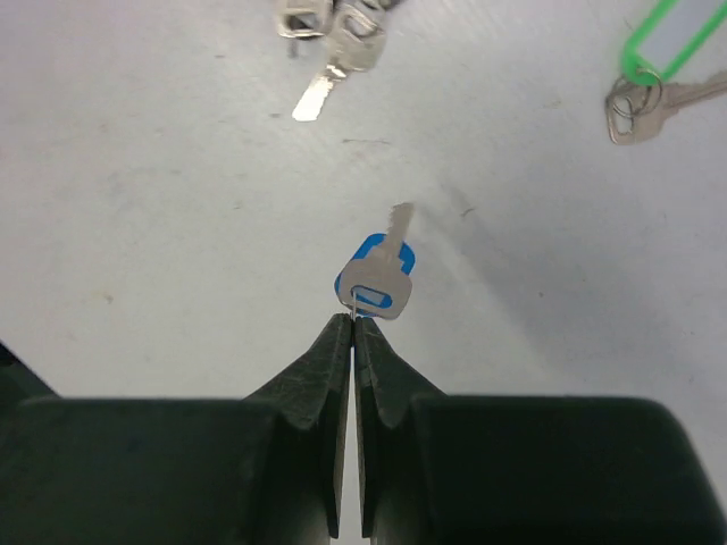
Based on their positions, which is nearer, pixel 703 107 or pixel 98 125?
pixel 703 107

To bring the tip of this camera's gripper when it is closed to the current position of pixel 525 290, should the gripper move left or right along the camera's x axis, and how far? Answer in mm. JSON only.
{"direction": "right", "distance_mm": 84}

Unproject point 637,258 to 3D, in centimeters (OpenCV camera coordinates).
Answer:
(12.7, -0.6, 20.3)

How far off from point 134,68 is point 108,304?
145 millimetres

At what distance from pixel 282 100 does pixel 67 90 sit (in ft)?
0.39

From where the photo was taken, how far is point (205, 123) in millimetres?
221

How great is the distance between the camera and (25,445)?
1.22 inches

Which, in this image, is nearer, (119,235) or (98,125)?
(98,125)

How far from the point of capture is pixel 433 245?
22.1 cm

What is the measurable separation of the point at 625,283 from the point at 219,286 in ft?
0.69

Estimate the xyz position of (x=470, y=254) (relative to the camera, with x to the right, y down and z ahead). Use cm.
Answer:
(5.4, -0.8, 21.9)

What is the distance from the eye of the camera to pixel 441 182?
208 millimetres

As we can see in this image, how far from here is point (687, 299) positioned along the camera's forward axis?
0.674ft

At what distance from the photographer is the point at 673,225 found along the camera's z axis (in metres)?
0.19

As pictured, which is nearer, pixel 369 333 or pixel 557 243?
pixel 369 333

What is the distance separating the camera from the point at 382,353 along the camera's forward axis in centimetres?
10.7

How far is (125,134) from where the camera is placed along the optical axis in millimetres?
232

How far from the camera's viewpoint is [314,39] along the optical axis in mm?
194

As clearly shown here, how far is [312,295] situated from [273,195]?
58mm

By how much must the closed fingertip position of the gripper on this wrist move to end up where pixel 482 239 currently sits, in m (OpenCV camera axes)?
(0.061, -0.034, 0.065)

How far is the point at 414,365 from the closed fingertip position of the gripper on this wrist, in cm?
11.2

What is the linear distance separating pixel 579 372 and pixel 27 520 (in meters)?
0.25

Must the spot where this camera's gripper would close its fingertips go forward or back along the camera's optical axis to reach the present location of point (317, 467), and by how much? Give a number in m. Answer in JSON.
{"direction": "back", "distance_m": 0.095}

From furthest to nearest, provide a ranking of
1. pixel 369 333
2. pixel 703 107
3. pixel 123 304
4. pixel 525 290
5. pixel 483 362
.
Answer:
1. pixel 123 304
2. pixel 483 362
3. pixel 525 290
4. pixel 703 107
5. pixel 369 333

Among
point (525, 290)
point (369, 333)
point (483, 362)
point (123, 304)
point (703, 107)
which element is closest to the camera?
point (369, 333)

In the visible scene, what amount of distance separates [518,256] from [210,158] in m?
0.16

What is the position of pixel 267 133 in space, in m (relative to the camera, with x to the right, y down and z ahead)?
(-0.045, -0.067, 0.216)
